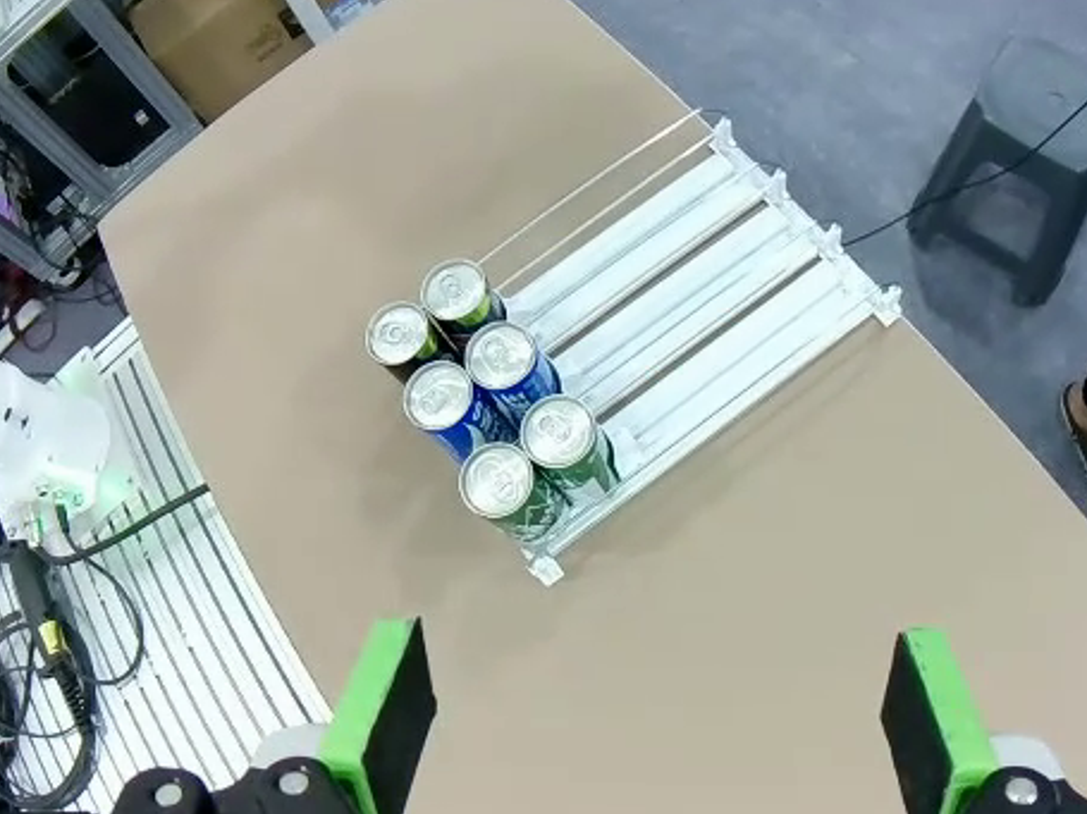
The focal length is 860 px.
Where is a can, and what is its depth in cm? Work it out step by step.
Position in the image: (505, 490)
Edges: (485, 517), (534, 468)
Size in pixels = √((534 - 485)² + (517 - 468)²) = 69 px
Physical size ≈ 4.7 cm
Distance from the camera = focal length · physical size / size in pixels = 860 · 4.7 / 69 = 58.6 cm
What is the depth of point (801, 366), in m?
0.714
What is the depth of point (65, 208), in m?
1.754
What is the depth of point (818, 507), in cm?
67.8
